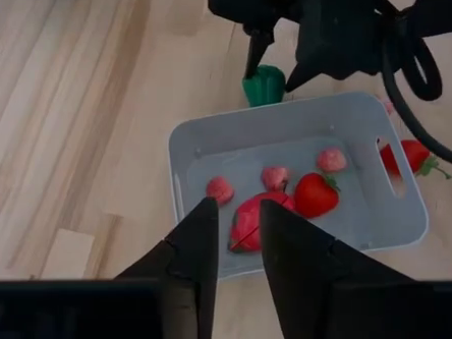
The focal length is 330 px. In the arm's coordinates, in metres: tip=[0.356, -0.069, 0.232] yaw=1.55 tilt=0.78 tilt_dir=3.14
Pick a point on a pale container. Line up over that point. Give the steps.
Pale container: pixel (195, 146)
Going straight down, the gripper lands at: (224, 279)
Error right in the picture ≈ -0.028 m
Error up in the picture ≈ 0.126 m
Picture right, in the arm's axes = (cos(yaw), sin(yaw)) = (cos(1.55), sin(1.55)) = (0.021, 1.000)
Picture up, in the arm's axes = (-sin(yaw), cos(yaw)) = (-1.000, 0.021)
Move = error right · picture right + error up · picture up = -0.028 · (0.021, 1.000) + 0.126 · (-1.000, 0.021) = (-0.127, -0.025) m
Goal = tip + move = (0.356, -0.069) + (-0.127, -0.025) = (0.229, -0.094) m
Distance to move = √((-0.127)² + (-0.025)²) = 0.129 m
Lined up before moving (within 0.02 m)? 0.129 ≥ 0.02, so no
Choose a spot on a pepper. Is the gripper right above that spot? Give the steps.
Pepper: pixel (265, 85)
Going straight down, the gripper lands at: (224, 279)
Error right in the picture ≈ 0.046 m
Error up in the picture ≈ 0.189 m
Picture right, in the arm's axes = (cos(yaw), sin(yaw)) = (cos(1.55), sin(1.55)) = (0.021, 1.000)
Picture up, in the arm's axes = (-sin(yaw), cos(yaw)) = (-1.000, 0.021)
Move = error right · picture right + error up · picture up = 0.046 · (0.021, 1.000) + 0.189 · (-1.000, 0.021) = (-0.188, 0.050) m
Goal = tip + move = (0.356, -0.069) + (-0.188, 0.050) = (0.168, -0.019) m
Distance to move = √((-0.188)² + 0.050²) = 0.195 m
Lined up (within 0.02 m)? 0.195 ≥ 0.02, so no
